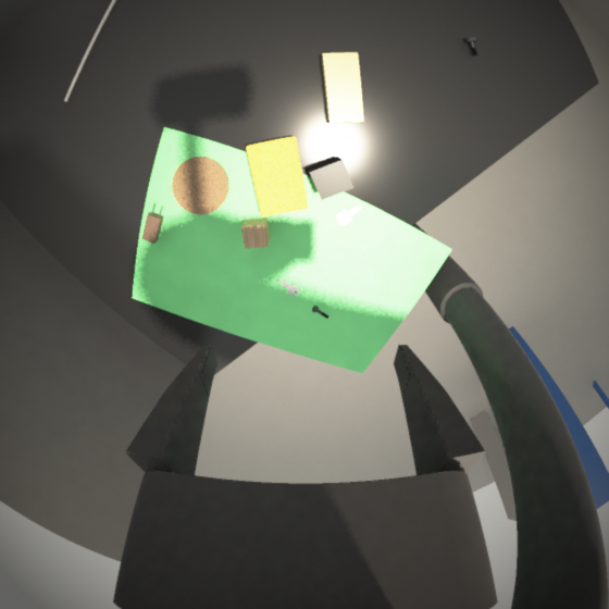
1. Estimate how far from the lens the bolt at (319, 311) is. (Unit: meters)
0.485
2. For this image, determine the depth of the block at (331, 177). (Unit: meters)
0.326
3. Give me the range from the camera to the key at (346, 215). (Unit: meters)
0.400
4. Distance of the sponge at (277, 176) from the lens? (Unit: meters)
0.344
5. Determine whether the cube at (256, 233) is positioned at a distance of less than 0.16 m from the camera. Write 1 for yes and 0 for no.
0
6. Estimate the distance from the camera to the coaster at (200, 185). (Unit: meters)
0.368
